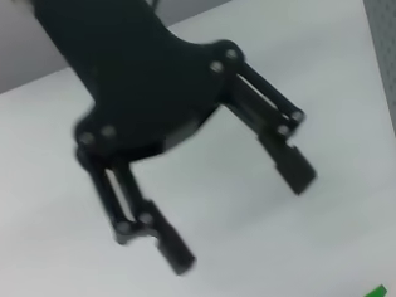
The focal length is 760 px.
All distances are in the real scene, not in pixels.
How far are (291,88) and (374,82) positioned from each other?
66 mm

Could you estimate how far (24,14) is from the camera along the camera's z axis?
2.769 feet

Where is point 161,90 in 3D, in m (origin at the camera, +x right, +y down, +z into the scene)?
(-0.017, -0.027, 0.351)

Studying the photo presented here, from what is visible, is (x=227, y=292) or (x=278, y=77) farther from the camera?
(x=278, y=77)

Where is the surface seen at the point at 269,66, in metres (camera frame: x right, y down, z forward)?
(0.061, -0.070, 0.642)

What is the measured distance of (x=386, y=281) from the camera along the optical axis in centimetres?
41.8

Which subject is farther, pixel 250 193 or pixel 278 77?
pixel 278 77

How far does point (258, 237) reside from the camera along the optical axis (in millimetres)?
478

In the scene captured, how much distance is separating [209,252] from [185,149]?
12.1 centimetres

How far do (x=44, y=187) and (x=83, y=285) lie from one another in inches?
5.12

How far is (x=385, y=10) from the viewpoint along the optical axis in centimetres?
38.7

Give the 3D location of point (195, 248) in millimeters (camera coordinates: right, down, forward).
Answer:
(-2, 64, 488)

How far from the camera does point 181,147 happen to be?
0.59 metres

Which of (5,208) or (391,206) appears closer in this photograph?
(391,206)

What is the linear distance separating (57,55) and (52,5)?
0.53m

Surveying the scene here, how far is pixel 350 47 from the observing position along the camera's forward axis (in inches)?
24.63

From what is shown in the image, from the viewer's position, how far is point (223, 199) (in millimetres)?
519

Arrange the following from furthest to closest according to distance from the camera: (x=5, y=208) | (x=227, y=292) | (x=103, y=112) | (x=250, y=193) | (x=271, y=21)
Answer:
(x=271, y=21) → (x=5, y=208) → (x=250, y=193) → (x=227, y=292) → (x=103, y=112)

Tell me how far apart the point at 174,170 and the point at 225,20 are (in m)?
0.23

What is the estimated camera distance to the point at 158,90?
1.150 ft

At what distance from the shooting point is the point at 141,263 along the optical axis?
0.49m

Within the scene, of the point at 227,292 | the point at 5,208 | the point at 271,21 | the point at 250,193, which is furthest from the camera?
the point at 271,21

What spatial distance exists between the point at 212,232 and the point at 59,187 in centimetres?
15.5
